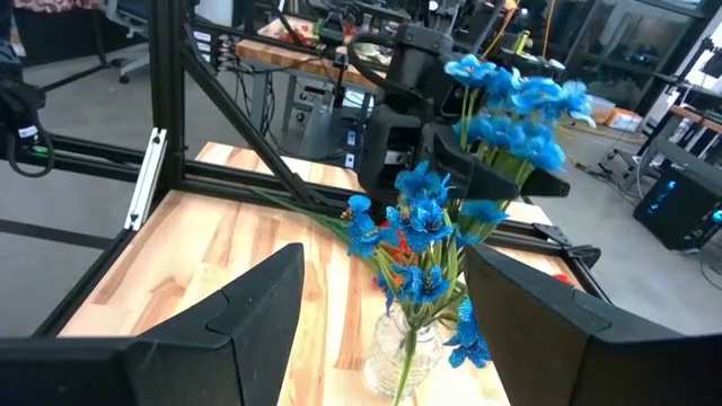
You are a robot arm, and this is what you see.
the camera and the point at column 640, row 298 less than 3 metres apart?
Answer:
yep
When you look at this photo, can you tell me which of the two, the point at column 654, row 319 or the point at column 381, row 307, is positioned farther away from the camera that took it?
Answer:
the point at column 654, row 319
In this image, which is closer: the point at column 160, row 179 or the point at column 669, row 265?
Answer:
the point at column 160, row 179
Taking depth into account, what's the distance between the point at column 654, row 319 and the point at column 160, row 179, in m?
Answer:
roughly 2.5 metres
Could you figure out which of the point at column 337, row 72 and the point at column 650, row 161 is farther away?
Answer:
the point at column 650, row 161
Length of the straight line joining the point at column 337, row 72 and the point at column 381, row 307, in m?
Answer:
roughly 1.2 metres
